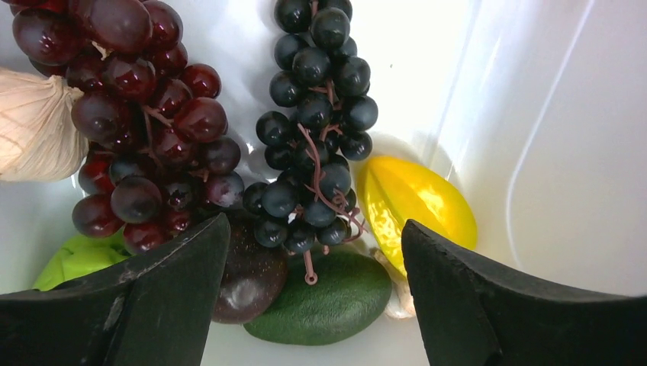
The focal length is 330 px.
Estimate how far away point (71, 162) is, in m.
0.142
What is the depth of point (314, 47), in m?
0.155
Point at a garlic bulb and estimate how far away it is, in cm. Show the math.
Position in the image: (33, 130)
Opposite edges: (44, 77), (44, 181)
Span in the image = 181 - 77 = 104 px
Real span ~ 4.2 cm
Distance from the camera = focal length * real span / span in the image = 330 * 4.2 / 104 = 13.3 cm
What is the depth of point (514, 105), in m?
0.191
